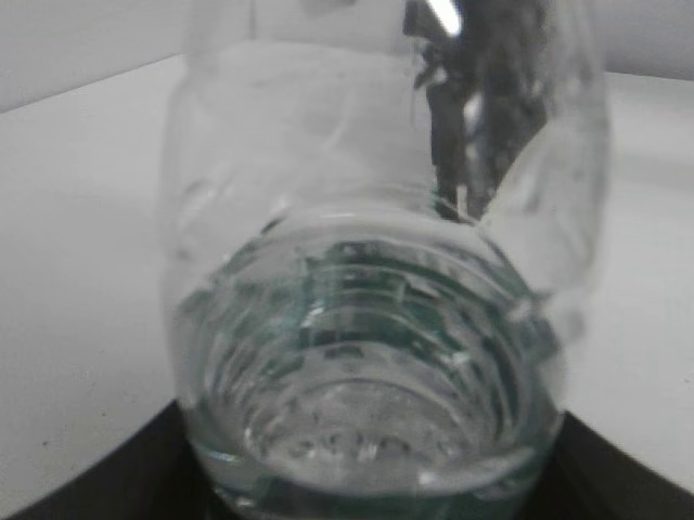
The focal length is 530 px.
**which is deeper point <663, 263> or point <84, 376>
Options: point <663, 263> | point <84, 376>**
point <663, 263>

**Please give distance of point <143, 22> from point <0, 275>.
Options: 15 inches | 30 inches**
15 inches

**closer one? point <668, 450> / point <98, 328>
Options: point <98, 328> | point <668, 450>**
point <668, 450>

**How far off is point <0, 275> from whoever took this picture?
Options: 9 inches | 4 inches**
9 inches

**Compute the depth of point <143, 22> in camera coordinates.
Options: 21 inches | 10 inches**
21 inches

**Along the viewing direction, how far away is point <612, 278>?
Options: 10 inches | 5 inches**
10 inches

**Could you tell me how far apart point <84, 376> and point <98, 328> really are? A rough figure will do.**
1 inch

